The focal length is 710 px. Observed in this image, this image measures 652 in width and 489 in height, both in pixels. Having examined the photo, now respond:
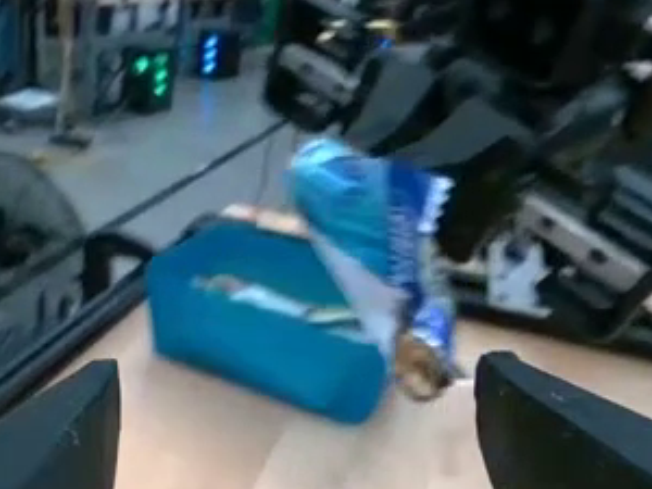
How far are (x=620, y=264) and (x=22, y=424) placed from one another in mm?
226

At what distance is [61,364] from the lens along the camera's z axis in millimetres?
472

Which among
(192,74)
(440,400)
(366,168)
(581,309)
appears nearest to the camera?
(366,168)

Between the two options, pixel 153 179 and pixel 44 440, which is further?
pixel 153 179

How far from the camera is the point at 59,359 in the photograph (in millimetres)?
470

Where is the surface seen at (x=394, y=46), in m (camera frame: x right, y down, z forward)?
(0.027, -0.081, 0.297)

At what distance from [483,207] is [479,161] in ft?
0.06

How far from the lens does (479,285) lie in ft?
2.25

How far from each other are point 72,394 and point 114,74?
511.0cm

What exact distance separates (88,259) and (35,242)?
132.6 centimetres

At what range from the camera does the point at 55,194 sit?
69.32 inches

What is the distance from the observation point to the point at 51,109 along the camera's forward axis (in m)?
4.31

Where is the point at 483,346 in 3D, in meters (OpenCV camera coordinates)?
(0.128, 0.085, 0.607)

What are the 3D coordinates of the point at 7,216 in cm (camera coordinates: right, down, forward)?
(-86.5, -7.7, 181.3)

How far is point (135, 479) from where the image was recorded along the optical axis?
0.39 m

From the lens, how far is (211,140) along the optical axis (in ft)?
15.31

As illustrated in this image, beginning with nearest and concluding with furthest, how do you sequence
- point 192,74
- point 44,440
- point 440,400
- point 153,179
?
point 44,440 → point 440,400 → point 153,179 → point 192,74

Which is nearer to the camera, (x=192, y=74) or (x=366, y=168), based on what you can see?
(x=366, y=168)

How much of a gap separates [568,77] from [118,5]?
4.92 meters

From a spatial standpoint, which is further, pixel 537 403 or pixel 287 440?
pixel 287 440

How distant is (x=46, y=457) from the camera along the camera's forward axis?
0.231ft

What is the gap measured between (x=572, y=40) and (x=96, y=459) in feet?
0.76

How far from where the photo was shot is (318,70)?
0.31 m
